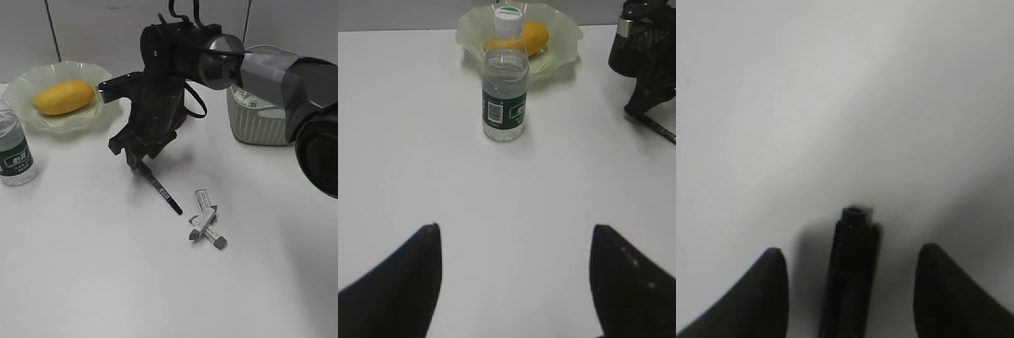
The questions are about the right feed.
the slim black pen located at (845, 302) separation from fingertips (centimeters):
1.2
